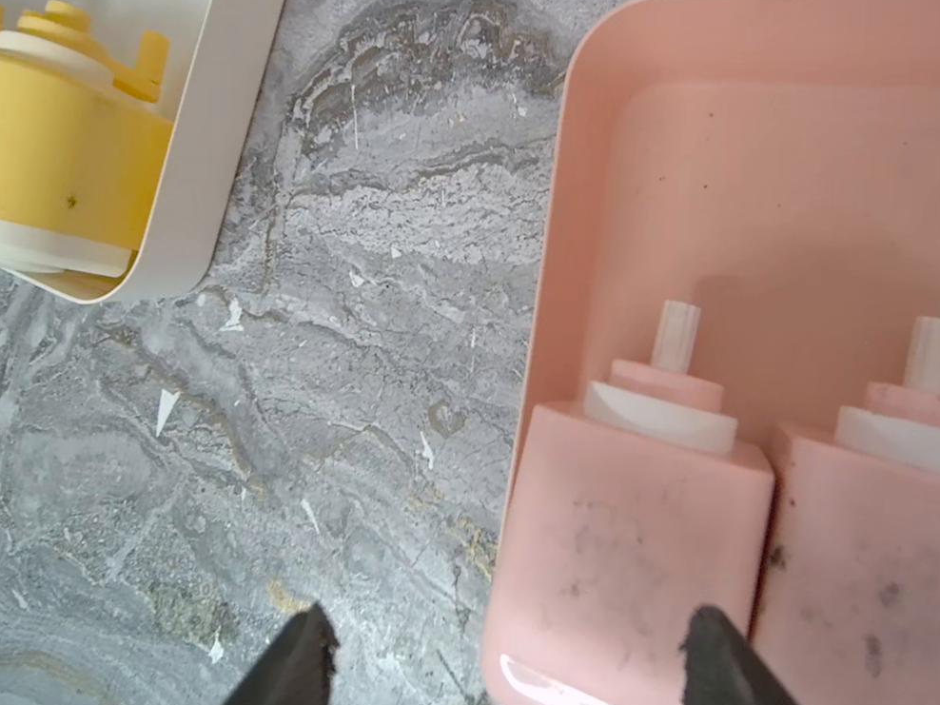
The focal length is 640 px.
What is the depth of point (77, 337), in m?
0.30
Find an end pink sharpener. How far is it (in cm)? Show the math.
Position in the image: (638, 497)
Edge pixels: (508, 509), (758, 564)
Apparent size = sqrt((758 - 508)^2 + (564 - 509)^2) = 256 px
Actual size: about 5.2 cm
Distance from the camera = focal length * actual size / apparent size = 640 * 5.2 / 256 = 13.0 cm
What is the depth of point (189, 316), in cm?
27.7
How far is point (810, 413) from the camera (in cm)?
19.2
